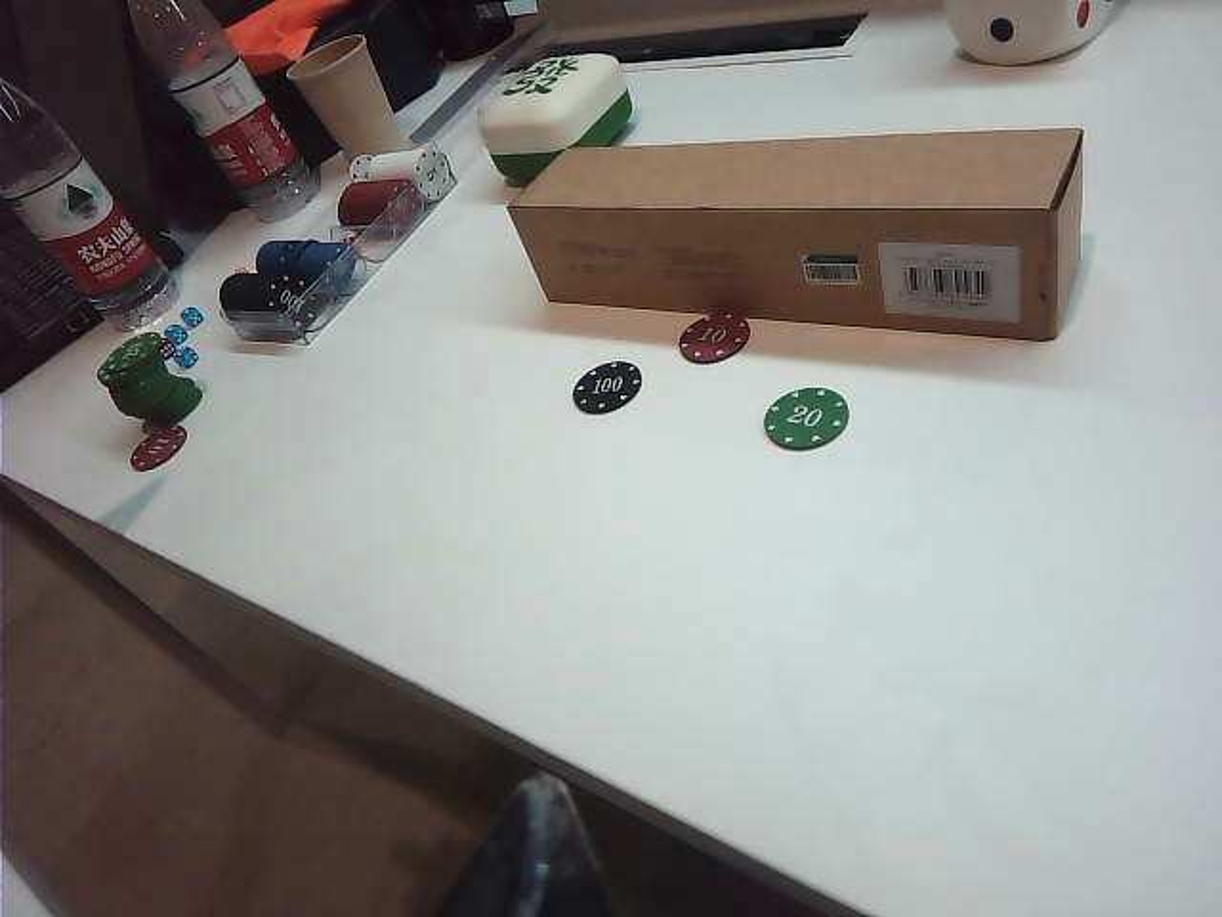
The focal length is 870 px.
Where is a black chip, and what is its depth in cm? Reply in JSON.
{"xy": [608, 386], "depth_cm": 46.4}
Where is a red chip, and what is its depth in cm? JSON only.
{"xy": [718, 335], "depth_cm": 46.3}
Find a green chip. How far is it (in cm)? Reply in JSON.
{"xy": [804, 419], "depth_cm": 40.0}
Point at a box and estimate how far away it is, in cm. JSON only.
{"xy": [905, 230], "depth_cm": 38.3}
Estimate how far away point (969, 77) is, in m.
0.57
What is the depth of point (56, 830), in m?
1.26
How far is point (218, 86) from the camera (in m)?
0.70
